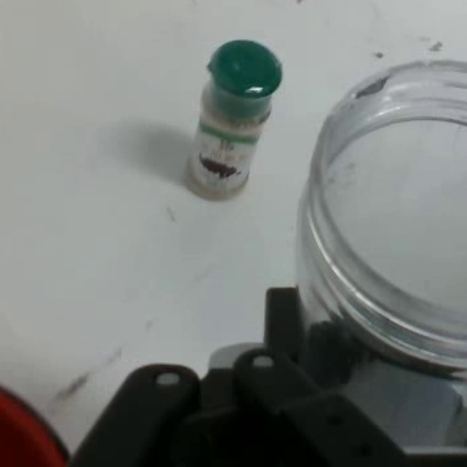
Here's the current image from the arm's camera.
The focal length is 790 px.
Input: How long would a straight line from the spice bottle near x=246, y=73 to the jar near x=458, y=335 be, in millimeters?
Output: about 267 mm
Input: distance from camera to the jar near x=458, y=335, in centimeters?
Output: about 14.9 cm
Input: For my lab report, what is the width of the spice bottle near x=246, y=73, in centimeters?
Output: about 3.3 cm
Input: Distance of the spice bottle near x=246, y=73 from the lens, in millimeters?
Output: about 391 mm
